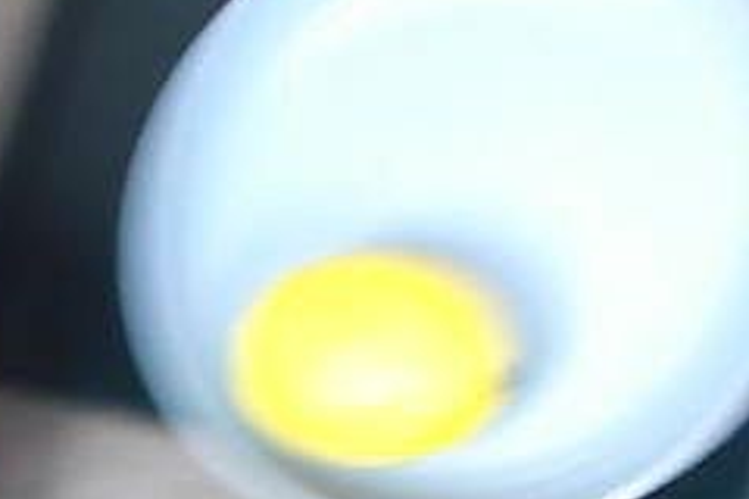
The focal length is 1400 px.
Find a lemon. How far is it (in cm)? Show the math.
Location: (372, 357)
Opposite edges: (372, 251), (372, 466)
Apparent size = 466 - 251 = 215 px
Physical size: about 5.7 cm
Depth = focal length * physical size / apparent size = 1400 * 5.7 / 215 = 37.1 cm
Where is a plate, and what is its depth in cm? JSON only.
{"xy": [578, 110], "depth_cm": 41.0}
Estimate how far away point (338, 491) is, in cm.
39.0
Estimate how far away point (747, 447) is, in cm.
39.0
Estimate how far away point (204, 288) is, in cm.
41.1
